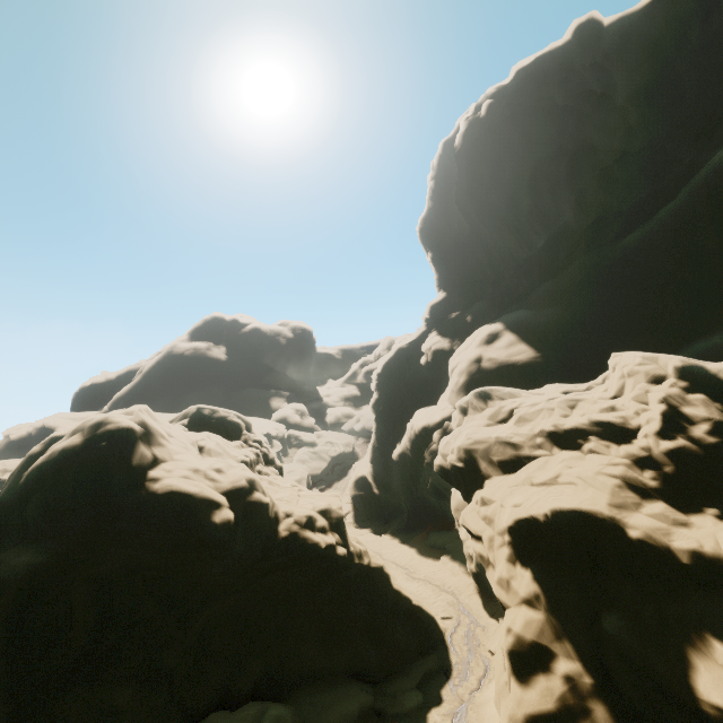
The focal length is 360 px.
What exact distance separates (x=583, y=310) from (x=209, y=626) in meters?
29.6

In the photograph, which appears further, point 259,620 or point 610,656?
point 259,620

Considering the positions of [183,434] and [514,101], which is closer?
[183,434]

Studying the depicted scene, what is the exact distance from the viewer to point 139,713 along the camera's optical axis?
394 inches

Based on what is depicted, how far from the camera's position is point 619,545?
33.7 ft

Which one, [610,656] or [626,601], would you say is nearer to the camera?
[610,656]

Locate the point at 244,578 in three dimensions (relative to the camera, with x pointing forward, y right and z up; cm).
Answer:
(1240, -401, -746)

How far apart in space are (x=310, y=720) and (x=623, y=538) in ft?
37.0

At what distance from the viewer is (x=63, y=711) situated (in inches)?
354

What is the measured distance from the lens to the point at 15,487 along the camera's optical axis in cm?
1011

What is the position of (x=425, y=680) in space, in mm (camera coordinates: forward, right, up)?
(14547, 2568, -12842)

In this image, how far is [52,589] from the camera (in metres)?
9.08

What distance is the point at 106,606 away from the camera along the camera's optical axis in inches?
390

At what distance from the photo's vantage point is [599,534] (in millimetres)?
10727

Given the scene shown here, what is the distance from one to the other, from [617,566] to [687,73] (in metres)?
41.6

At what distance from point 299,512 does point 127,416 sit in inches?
277

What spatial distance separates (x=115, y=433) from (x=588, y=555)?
14364mm

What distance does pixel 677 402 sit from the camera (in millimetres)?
12047

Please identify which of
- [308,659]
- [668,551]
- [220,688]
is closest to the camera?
[668,551]

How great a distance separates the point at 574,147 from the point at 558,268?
415 inches

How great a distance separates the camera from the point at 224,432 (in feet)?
61.2

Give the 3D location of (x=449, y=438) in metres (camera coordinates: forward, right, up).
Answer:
(19.33, 4.68, -4.14)

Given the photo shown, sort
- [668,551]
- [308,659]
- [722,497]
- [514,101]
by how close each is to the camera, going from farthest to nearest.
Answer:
1. [514,101]
2. [308,659]
3. [722,497]
4. [668,551]
